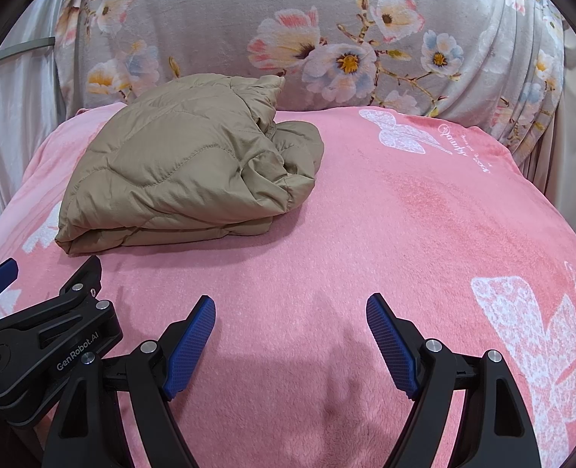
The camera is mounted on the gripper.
> quick check: pixel x=108, y=342 or pixel x=251, y=179 closer to cam?
pixel x=108, y=342
> dist pixel x=181, y=190 to pixel x=103, y=128?
193 mm
> For this photo, is pixel x=336, y=116 or pixel x=181, y=190 closer to the camera?
pixel x=181, y=190
> Depth-wise, which is further back, pixel x=184, y=407 or pixel x=103, y=128?
pixel x=103, y=128
> What's the distance from my viewpoint to pixel x=181, y=101?
210 mm
> Taking depth into account, what's the distance between pixel x=336, y=116 and pixel x=181, y=101?
426 mm
